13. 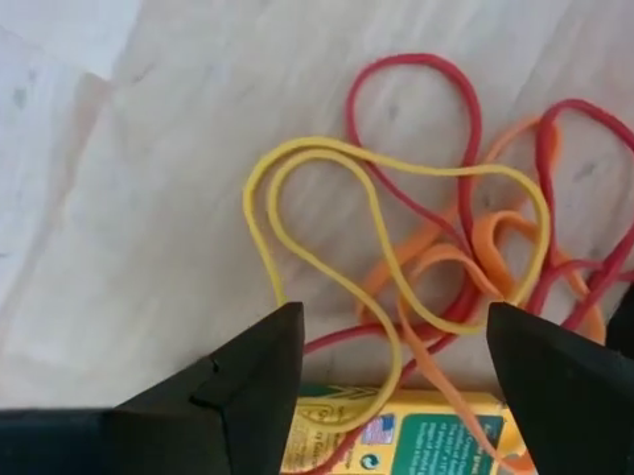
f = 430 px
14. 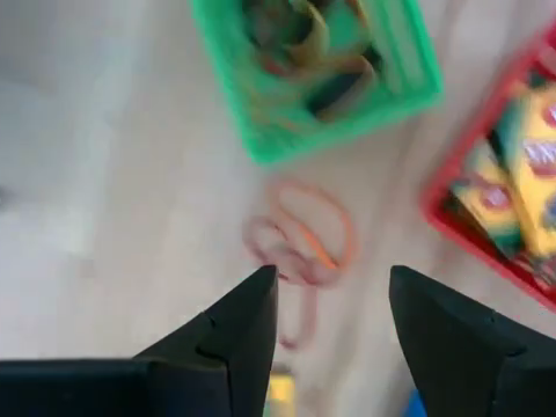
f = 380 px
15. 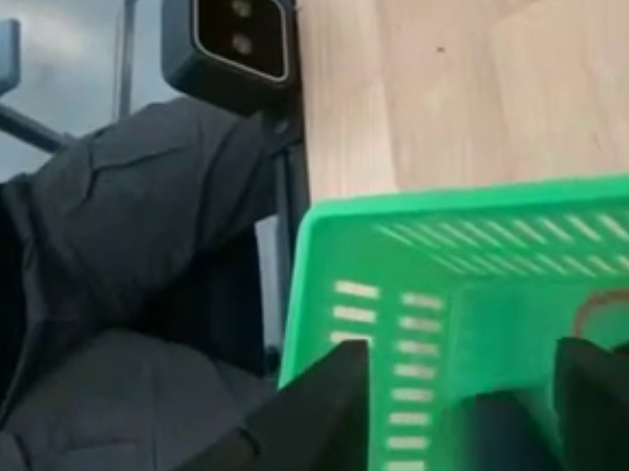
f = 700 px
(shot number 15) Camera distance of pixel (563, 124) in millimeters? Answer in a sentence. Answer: The depth of pixel (563, 124) is 206mm.
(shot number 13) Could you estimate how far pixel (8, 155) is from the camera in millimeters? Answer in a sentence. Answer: Pixel (8, 155) sits 105mm from the camera.
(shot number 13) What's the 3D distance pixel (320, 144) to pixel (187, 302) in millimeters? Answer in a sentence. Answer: The straight-line distance between pixel (320, 144) and pixel (187, 302) is 55mm.
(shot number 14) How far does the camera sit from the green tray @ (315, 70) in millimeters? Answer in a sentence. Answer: The green tray @ (315, 70) appears at a camera distance of 248mm.
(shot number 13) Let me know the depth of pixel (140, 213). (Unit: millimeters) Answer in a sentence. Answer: Looking through the camera, pixel (140, 213) is about 111mm away.
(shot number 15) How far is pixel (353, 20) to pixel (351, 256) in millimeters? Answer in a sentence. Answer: The segment joining pixel (353, 20) and pixel (351, 256) has a length of 134mm.
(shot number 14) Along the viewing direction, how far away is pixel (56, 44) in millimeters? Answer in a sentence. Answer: Measured from the camera, pixel (56, 44) is 251mm away.
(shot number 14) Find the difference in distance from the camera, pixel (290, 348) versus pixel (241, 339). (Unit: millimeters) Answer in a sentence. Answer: Pixel (290, 348) is more remote from the camera than pixel (241, 339) by 206mm.
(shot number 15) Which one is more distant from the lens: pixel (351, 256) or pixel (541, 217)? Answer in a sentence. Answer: As for pixel (351, 256) and pixel (541, 217), the farther away is pixel (351, 256).
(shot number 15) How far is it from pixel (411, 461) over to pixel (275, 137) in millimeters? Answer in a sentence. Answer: The direct distance between pixel (411, 461) and pixel (275, 137) works out to 155mm.
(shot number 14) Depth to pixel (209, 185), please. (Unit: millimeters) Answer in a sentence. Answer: Judging by eye, pixel (209, 185) is 259mm from the camera.
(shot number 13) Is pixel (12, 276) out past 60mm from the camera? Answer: Yes.
